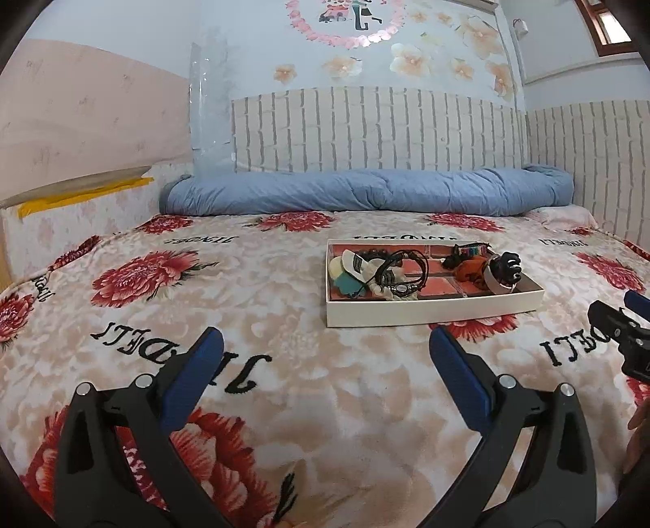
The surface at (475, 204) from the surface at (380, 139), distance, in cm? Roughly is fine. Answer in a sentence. As the crow flies, the surface at (475, 204) to the surface at (380, 139) is 64 cm.
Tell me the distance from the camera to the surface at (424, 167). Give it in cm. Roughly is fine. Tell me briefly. The surface at (424, 167) is at a depth of 126 cm.
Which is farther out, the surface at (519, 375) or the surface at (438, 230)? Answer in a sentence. Between the surface at (519, 375) and the surface at (438, 230), the more distant from the lens is the surface at (438, 230).
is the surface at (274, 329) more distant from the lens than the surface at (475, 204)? no
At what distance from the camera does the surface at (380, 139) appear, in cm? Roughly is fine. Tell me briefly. The surface at (380, 139) sits 123 cm from the camera.
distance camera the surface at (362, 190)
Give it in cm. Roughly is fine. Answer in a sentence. The camera is separated from the surface at (362, 190) by 92 cm.
